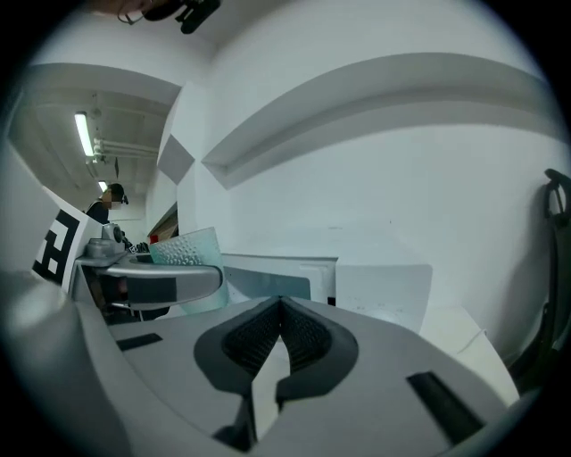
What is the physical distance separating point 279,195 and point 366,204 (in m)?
0.328

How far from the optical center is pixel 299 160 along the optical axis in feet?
1.594

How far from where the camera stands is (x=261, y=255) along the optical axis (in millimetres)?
224

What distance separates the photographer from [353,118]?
0.357 metres

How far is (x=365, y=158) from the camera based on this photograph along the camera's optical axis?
1.185ft

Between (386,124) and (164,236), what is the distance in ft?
10.217

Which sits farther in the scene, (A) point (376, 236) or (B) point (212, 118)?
(B) point (212, 118)

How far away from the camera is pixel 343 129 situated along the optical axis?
0.383 m

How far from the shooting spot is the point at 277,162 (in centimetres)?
53.9

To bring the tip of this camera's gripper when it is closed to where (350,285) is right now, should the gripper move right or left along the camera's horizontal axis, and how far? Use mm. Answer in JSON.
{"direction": "right", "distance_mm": 73}

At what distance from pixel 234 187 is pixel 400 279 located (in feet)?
2.540

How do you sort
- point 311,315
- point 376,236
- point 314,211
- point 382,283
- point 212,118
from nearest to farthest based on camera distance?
point 311,315
point 382,283
point 376,236
point 314,211
point 212,118

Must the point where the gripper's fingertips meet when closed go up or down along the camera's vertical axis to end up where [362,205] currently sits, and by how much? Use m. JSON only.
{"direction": "up", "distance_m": 0.124}

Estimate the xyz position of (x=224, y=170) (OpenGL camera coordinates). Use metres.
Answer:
(-0.370, 0.356, -0.740)

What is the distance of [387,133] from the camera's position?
309mm

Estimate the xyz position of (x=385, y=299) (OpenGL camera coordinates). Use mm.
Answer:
(95, -67, -102)

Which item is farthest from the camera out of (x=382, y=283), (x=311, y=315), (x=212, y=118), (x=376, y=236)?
(x=212, y=118)

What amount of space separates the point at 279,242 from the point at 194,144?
707mm

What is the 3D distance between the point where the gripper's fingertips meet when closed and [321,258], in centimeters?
8.3

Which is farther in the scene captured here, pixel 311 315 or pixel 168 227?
pixel 168 227

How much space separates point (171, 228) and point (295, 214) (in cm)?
203.4

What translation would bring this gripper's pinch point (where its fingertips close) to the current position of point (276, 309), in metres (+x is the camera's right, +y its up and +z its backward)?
(0.000, -0.011, 0.008)

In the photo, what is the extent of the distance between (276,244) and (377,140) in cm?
53.3

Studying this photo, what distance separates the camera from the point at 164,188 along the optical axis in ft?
4.291

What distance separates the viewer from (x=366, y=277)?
11.5cm

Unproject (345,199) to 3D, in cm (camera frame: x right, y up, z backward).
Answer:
(19.4, 9.4, -40.8)

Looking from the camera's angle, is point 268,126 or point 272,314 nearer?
point 272,314
